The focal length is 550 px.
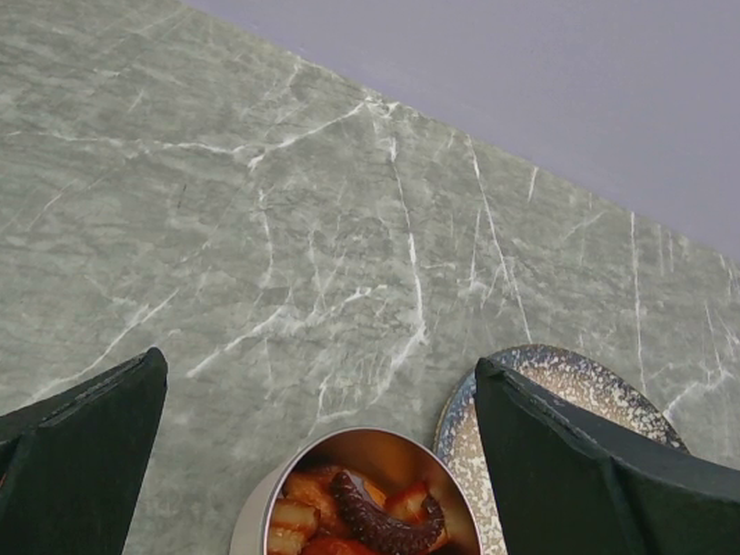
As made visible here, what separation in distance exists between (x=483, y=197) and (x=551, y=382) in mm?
194

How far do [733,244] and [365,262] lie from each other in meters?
0.568

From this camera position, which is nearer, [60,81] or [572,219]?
[60,81]

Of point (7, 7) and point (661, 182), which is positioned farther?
point (661, 182)

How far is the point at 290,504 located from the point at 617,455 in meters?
0.224

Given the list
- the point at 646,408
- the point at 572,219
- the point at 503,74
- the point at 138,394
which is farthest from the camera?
the point at 572,219

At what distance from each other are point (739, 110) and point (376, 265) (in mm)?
419

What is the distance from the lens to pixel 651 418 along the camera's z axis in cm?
45.8

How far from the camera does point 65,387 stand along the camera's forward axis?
27.2 cm

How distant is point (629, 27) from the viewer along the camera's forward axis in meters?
0.500

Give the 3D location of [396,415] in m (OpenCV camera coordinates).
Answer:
(0.017, 0.093, 0.362)

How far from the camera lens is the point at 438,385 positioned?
15.47 inches

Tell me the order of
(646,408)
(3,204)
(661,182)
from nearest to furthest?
(3,204) < (646,408) < (661,182)

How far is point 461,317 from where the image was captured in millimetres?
440

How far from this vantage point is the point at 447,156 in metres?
0.546

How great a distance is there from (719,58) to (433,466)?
0.480 m

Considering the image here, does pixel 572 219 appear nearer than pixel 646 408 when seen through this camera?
No

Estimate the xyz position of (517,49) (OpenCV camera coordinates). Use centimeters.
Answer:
(13.5, -21.1, 51.8)

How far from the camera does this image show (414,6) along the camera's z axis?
1.604ft

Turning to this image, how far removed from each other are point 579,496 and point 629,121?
0.580 meters

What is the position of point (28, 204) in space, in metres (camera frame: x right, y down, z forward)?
(-0.204, -0.044, 0.313)

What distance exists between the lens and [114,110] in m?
0.379

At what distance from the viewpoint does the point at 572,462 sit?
88 millimetres
